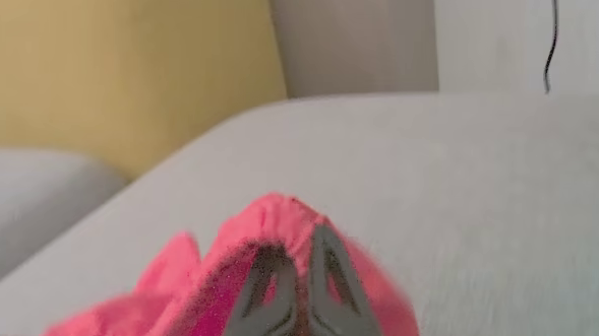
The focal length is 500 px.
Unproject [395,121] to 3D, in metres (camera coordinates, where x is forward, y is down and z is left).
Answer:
(0.440, -0.041, -0.084)

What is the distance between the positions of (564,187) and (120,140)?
542 millimetres

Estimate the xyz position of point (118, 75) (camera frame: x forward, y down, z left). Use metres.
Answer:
(0.618, -0.113, 0.223)

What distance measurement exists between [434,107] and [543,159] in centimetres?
13.7

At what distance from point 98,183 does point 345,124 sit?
0.343 metres

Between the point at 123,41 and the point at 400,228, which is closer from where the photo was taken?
the point at 400,228

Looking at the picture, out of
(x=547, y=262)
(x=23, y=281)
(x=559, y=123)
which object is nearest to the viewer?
(x=547, y=262)

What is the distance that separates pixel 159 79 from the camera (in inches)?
24.50

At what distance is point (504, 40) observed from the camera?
0.938 meters

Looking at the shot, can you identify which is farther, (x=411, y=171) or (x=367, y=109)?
(x=367, y=109)

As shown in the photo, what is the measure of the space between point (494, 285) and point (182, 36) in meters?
0.513

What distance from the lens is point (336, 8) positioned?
78.4 cm

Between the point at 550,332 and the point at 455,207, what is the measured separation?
0.104 meters

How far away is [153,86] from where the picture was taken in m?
0.623

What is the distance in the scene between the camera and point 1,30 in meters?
0.673

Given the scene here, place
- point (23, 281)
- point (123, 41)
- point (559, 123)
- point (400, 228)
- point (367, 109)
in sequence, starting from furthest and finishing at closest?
point (123, 41) → point (367, 109) → point (559, 123) → point (23, 281) → point (400, 228)

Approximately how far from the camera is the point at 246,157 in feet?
1.394

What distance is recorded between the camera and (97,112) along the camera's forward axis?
25.94 inches

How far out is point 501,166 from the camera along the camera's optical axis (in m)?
0.334

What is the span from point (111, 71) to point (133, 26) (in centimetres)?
6.5

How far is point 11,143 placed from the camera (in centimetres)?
79.0

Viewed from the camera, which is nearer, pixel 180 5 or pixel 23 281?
pixel 23 281

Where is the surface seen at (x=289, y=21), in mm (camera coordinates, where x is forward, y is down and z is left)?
(823, -237, 17)
